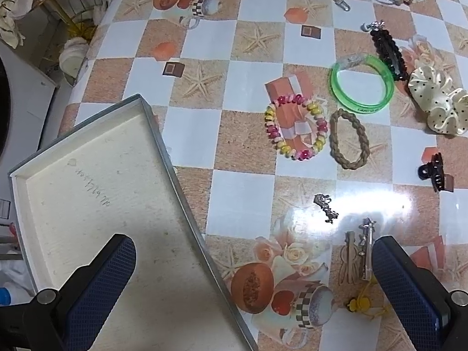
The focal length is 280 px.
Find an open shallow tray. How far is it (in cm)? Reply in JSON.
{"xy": [128, 192], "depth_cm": 27.8}
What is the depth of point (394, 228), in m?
0.263
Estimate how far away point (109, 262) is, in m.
0.087
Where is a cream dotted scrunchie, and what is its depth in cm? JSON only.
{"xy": [443, 105], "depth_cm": 25.7}
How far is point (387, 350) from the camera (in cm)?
22.5
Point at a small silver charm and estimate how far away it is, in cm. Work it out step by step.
Position in the image: (325, 202)
Opposite edges: (318, 193), (334, 219)
Size in the image = sqrt((334 - 318)^2 + (219 - 193)^2) = 31 px
Actual size ≈ 3.1 cm
Depth = focal length * actual size / size in the image = 280 * 3.1 / 31 = 28.0 cm
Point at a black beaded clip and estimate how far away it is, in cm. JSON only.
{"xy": [388, 54], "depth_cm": 30.8}
